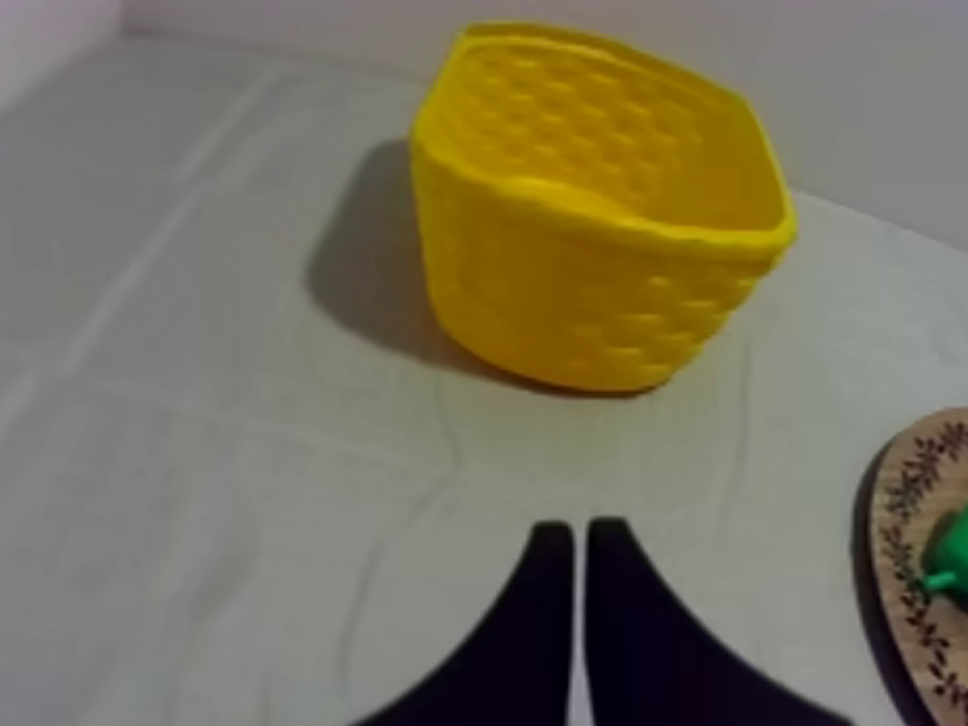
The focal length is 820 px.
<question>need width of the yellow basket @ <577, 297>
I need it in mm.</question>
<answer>176 millimetres</answer>
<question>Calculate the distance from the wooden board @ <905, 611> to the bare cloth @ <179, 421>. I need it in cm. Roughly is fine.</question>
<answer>36 centimetres</answer>
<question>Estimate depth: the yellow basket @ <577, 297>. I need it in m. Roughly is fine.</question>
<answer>0.38 metres</answer>
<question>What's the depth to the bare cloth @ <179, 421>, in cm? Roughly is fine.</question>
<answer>35 centimetres</answer>
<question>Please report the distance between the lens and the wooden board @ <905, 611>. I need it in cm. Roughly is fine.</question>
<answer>36 centimetres</answer>
